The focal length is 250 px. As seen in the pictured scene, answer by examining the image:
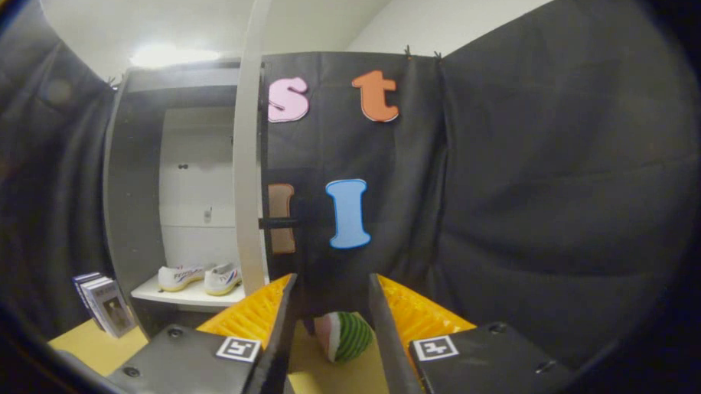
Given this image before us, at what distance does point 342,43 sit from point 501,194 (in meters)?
2.231

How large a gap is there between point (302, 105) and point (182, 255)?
2.600 feet

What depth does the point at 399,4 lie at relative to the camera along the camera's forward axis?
1.227 metres

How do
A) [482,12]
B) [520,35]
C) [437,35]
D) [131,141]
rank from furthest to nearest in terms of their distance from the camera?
[437,35]
[482,12]
[520,35]
[131,141]

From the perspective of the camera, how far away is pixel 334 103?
0.954m

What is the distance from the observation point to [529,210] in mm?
628

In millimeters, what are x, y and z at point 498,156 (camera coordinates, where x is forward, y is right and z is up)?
(737, 505, 147)

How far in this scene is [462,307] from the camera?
833mm

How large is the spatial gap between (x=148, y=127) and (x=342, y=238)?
833mm

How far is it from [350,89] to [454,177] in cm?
59.0

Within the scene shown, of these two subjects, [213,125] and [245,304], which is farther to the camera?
[213,125]

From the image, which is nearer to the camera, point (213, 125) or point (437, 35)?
point (213, 125)

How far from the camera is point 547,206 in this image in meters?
0.573

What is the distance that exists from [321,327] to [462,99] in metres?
1.109

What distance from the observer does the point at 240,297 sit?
1.621 feet

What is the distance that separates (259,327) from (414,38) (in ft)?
5.252

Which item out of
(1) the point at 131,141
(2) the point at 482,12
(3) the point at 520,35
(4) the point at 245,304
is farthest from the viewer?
(2) the point at 482,12

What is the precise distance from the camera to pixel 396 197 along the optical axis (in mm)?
972

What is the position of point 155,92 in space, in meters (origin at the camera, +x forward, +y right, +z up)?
(0.448, -0.505, 0.297)

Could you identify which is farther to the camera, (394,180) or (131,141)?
(394,180)

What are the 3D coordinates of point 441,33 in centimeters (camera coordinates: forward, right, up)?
(94.4, 47.3, 93.1)

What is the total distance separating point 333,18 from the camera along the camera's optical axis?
158.2cm

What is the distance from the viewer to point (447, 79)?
929mm
